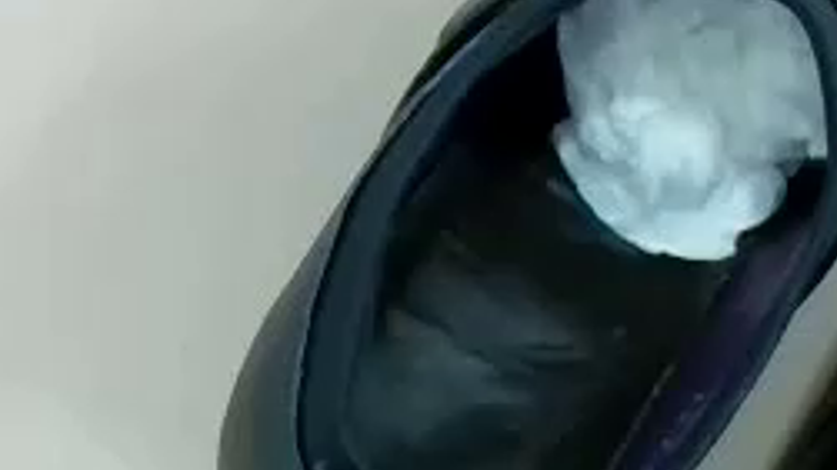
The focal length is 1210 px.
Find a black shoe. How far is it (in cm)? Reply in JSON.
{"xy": [478, 388], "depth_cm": 23.1}
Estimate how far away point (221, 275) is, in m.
0.259
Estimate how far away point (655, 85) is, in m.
0.231
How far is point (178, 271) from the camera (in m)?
0.257
